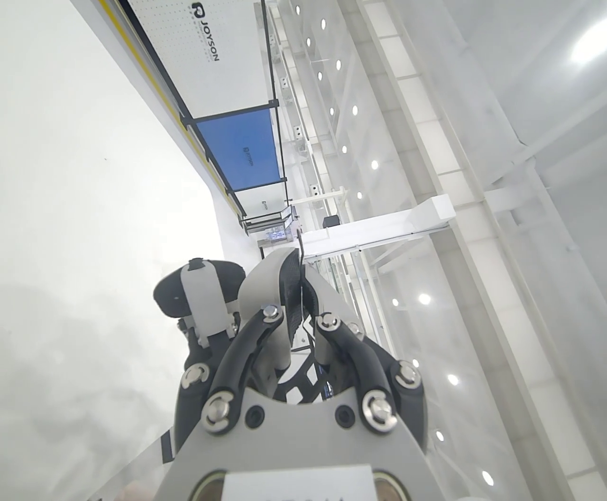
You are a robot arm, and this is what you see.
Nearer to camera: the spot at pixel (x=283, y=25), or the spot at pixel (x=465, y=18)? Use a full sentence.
Comparing the spot at pixel (x=283, y=25) with the spot at pixel (x=465, y=18), the nearer to the camera is the spot at pixel (x=465, y=18).
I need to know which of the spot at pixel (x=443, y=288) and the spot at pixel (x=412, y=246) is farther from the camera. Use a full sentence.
For the spot at pixel (x=443, y=288) versus the spot at pixel (x=412, y=246), the deeper object is the spot at pixel (x=412, y=246).
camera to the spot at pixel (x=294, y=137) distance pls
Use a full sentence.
By my estimate, the spot at pixel (x=294, y=137) is 16.5 ft from the camera.
